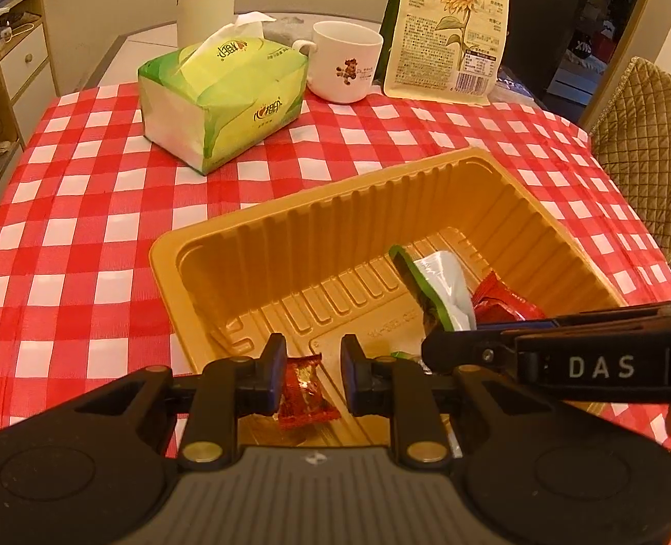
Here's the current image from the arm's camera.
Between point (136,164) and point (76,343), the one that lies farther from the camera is point (136,164).
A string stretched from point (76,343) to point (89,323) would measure 1.7 cm.
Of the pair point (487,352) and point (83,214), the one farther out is point (83,214).
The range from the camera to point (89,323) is 21.5 cm.
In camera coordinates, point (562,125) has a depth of 55.7 cm.
